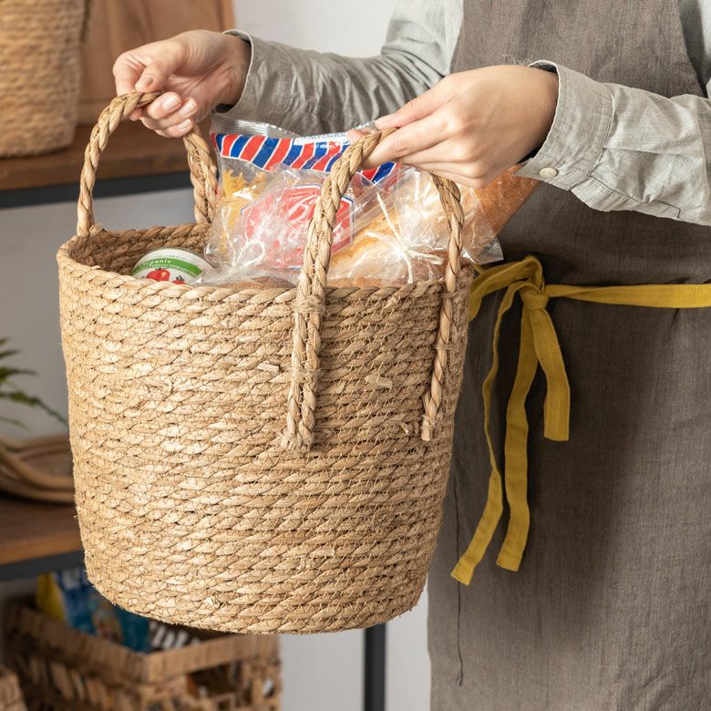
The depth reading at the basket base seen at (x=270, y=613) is 1.46 m.
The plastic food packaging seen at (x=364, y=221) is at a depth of 1.53 m.
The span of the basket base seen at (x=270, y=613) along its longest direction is 0.25 m.
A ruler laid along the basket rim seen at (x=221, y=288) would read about 0.32 m.
